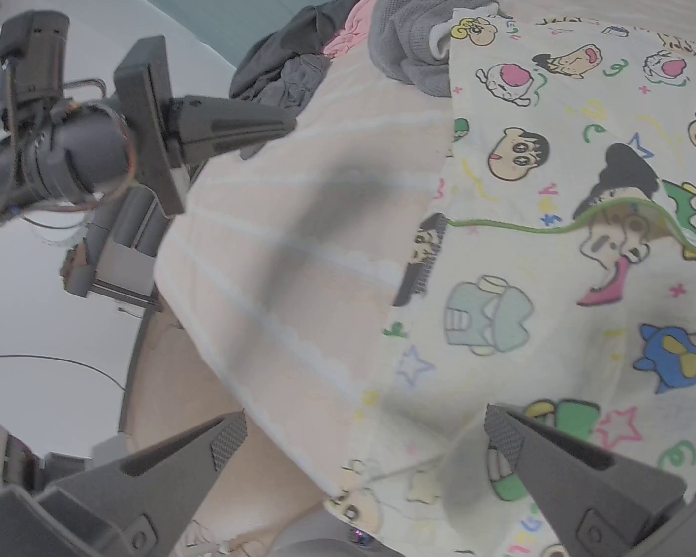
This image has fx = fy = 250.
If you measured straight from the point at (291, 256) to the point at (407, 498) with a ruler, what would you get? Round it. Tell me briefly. Best guess: 21 centimeters.
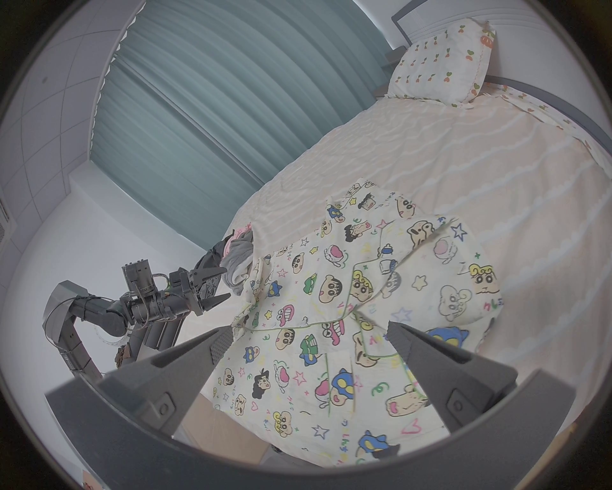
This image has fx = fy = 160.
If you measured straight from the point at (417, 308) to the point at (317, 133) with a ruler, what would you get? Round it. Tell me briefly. Best guess: 153 centimeters.
